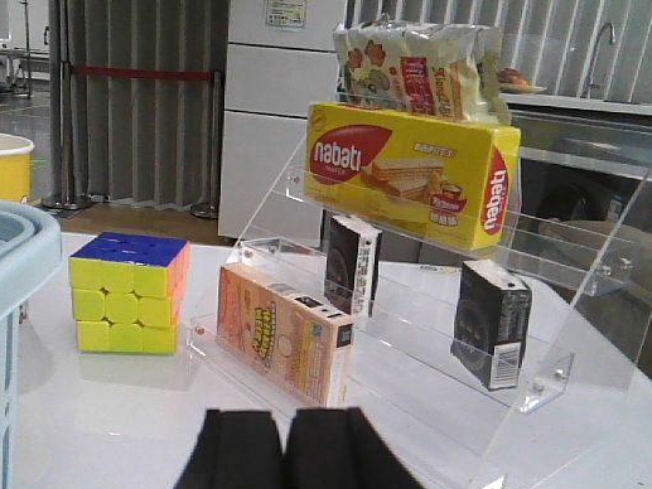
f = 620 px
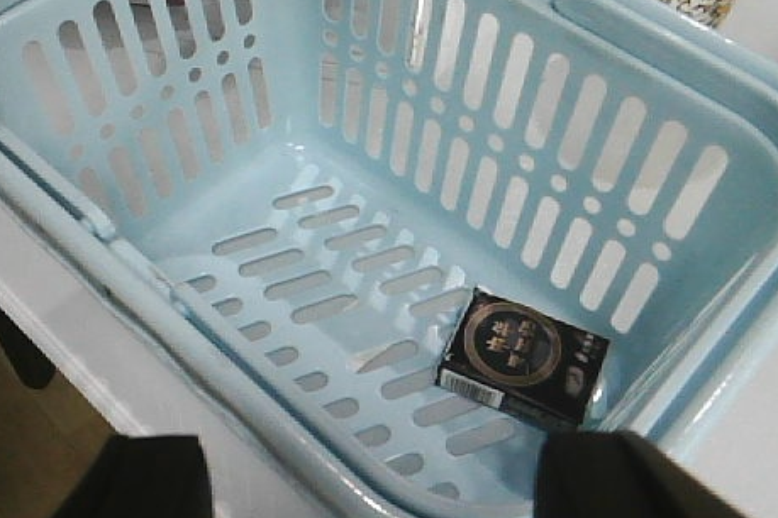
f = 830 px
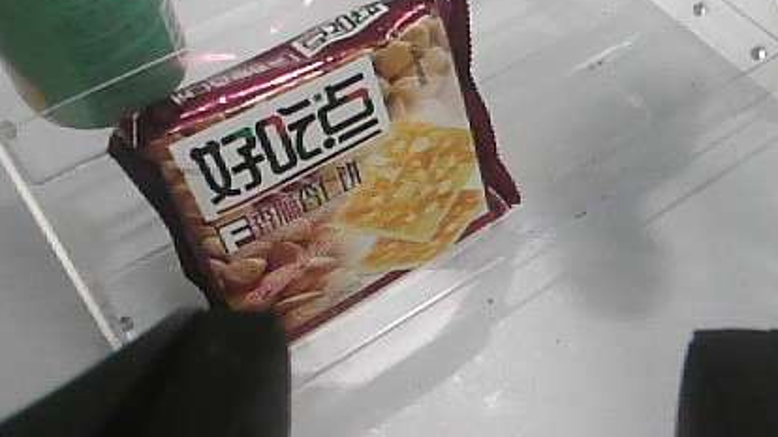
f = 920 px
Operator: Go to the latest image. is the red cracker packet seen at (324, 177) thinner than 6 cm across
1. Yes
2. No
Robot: 2
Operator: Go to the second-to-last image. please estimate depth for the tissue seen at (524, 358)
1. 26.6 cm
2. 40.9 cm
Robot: 2
